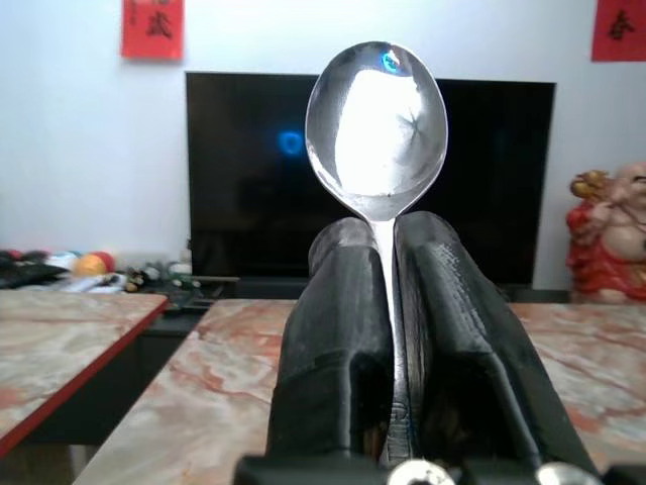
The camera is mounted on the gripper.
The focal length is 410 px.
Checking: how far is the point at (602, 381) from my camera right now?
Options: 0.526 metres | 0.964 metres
0.526 metres
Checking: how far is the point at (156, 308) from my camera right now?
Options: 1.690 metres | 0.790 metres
0.790 metres
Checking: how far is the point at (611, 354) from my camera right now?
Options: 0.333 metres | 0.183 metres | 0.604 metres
0.604 metres
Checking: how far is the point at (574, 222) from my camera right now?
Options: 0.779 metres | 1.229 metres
1.229 metres
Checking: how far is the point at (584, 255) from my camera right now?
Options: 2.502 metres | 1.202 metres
1.202 metres
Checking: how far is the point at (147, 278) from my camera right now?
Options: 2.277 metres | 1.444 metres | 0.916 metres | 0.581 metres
1.444 metres
